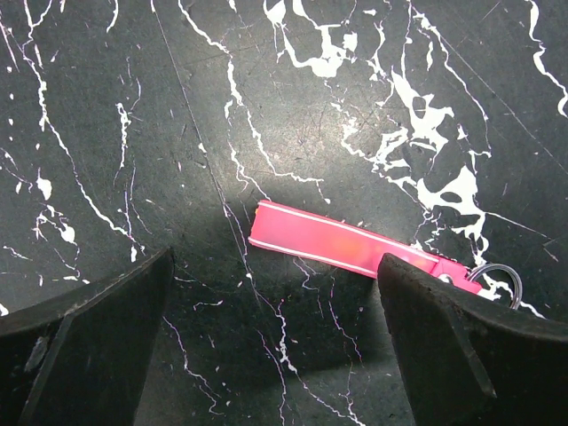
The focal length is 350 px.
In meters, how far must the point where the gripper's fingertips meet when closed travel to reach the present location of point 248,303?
0.023

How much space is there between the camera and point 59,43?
14.5cm

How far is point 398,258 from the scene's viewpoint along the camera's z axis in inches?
5.24

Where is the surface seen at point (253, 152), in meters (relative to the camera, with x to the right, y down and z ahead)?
(-0.010, -0.027, 0.151)

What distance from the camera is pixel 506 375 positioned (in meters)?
0.066

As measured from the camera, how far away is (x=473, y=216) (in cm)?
15.6

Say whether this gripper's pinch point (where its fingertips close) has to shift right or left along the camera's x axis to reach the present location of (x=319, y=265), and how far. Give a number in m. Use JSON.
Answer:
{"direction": "right", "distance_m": 0.020}

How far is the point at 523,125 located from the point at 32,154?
0.216 metres

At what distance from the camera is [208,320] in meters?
0.154

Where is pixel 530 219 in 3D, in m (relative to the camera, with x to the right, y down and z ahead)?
(0.116, 0.002, 0.158)

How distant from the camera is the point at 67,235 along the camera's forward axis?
0.490ft

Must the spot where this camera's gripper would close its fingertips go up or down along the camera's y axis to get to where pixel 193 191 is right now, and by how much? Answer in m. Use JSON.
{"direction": "up", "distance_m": 0.029}

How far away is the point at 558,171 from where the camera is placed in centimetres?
15.7

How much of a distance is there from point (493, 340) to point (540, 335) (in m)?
0.010

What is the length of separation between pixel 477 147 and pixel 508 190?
0.96 inches

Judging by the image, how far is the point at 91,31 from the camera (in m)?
0.145

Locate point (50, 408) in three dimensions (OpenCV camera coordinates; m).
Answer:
(-0.048, 0.041, 0.072)

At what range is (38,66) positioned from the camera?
145mm

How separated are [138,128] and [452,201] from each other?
141mm

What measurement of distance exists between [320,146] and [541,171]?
102 millimetres

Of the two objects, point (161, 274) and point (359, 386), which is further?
point (359, 386)

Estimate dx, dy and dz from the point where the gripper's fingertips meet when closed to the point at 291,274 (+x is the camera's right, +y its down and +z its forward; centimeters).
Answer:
(0.8, 0.7, 0.5)

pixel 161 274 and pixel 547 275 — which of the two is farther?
pixel 547 275

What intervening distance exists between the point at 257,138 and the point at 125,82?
0.061 meters
